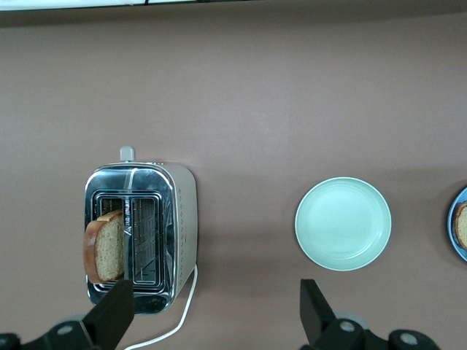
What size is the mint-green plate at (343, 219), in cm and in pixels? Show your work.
Physical size ≈ 19.8 cm
Edge pixels: (295, 224), (390, 224)
Size in pixels = 390 − 295 = 95 px
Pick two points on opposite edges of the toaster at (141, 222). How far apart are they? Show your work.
Physical size ≈ 24.8 cm
Edge pixels: (141, 162), (141, 313)
Size in pixels = 313 − 162 = 151 px
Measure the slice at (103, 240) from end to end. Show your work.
Physical size ≈ 10.2 cm
Edge pixels: (103, 215), (103, 282)
Size in pixels = 282 − 215 = 67 px
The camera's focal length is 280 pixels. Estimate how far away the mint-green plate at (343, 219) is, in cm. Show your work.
Depth = focal length × physical size ÷ size in pixels = 280 × 19.8 ÷ 95 = 58.4 cm
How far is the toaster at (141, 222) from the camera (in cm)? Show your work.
Depth = focal length × physical size ÷ size in pixels = 280 × 24.8 ÷ 151 = 46.0 cm
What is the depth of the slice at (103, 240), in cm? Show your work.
Depth = focal length × physical size ÷ size in pixels = 280 × 10.2 ÷ 67 = 42.6 cm
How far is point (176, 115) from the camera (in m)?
0.622
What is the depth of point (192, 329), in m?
0.641
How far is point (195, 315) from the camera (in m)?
0.639
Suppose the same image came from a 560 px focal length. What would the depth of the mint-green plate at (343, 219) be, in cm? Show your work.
Depth = focal length × physical size ÷ size in pixels = 560 × 19.8 ÷ 95 = 116.7 cm
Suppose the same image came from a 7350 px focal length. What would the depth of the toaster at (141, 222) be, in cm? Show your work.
Depth = focal length × physical size ÷ size in pixels = 7350 × 24.8 ÷ 151 = 1207.2 cm
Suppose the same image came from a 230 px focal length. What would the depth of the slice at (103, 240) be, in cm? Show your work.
Depth = focal length × physical size ÷ size in pixels = 230 × 10.2 ÷ 67 = 35.0 cm
